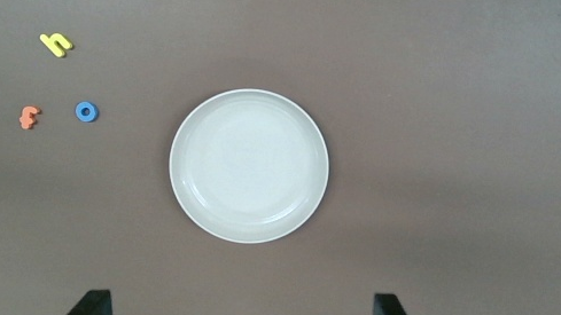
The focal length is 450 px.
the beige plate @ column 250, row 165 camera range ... 57.1cm.
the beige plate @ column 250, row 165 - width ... 20.1cm.
